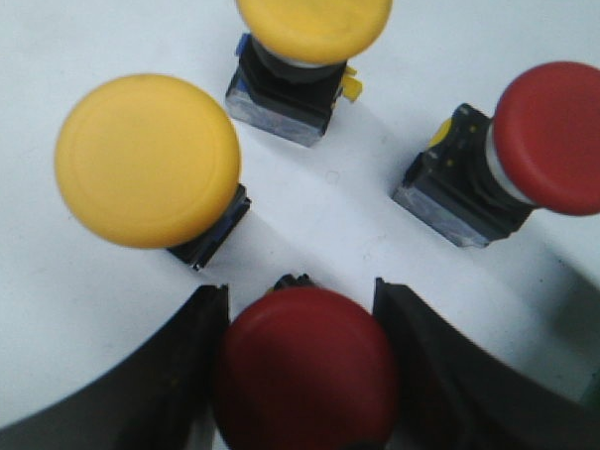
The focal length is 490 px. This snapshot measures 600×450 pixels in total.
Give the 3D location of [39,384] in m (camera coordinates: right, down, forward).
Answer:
(-0.085, 0.051, 0.161)

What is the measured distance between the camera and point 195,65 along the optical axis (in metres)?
0.183

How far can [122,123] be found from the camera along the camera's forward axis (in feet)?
0.330

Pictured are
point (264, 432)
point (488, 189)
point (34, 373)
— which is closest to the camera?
point (264, 432)

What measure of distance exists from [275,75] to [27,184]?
0.096m

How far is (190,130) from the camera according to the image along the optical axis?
0.335ft

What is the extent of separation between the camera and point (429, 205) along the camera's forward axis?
167mm

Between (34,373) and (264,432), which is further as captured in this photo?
(34,373)

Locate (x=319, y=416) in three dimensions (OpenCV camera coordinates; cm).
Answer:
(0.4, 3.7, 9.6)

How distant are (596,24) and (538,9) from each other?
0.089ft

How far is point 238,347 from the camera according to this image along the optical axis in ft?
0.331

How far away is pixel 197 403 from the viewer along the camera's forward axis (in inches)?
3.65

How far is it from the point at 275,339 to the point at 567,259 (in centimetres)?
14.2

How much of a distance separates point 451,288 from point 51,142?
0.155 m

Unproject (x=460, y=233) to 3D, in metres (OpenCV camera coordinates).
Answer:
(0.057, 0.003, 0.172)

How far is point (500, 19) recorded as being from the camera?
0.662 ft

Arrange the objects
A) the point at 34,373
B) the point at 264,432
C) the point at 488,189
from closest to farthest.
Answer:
the point at 264,432
the point at 488,189
the point at 34,373

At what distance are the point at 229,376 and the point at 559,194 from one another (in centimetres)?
8.4

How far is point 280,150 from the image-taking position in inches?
7.18

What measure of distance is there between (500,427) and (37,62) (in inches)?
7.26

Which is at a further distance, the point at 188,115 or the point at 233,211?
the point at 233,211

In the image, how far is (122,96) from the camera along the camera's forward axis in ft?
0.333

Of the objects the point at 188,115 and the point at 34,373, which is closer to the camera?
the point at 188,115
